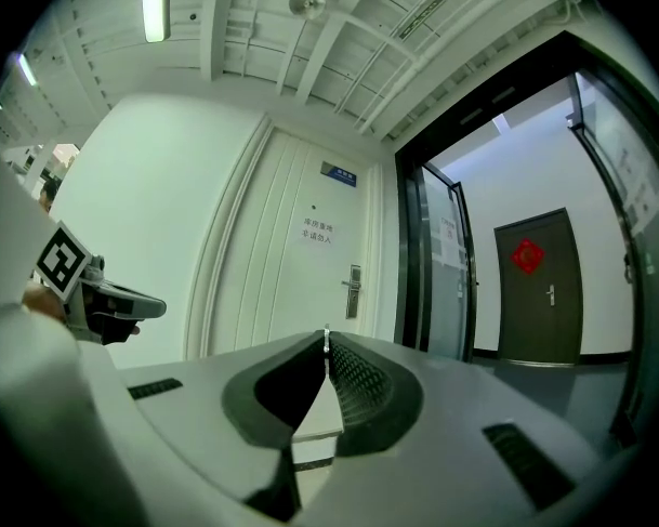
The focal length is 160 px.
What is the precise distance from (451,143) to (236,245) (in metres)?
1.890

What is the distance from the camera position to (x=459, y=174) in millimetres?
1851

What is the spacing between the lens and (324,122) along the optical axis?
1131 millimetres

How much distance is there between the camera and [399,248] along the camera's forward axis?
3.949 ft

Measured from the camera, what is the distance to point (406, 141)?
4.345 feet

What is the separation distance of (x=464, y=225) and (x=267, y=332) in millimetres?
1976

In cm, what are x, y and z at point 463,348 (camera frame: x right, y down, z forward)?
(123.5, 80.2, 117.7)

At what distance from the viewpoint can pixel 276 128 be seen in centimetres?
95.5

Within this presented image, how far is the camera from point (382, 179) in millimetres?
1249

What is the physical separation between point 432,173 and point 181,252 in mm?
2090

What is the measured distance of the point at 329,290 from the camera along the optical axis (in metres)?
0.967

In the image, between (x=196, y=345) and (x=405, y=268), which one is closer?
(x=196, y=345)

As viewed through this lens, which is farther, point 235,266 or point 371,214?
point 371,214

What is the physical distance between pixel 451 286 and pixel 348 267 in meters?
0.906

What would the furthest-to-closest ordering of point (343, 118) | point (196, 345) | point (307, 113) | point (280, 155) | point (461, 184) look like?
point (461, 184) → point (343, 118) → point (307, 113) → point (280, 155) → point (196, 345)

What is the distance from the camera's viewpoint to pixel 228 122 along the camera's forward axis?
0.772m

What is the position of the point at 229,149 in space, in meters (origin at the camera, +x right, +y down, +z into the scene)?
(-0.602, -0.682, 0.767)

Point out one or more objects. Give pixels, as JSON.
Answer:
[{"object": "thin metal key", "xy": [327, 333]}]
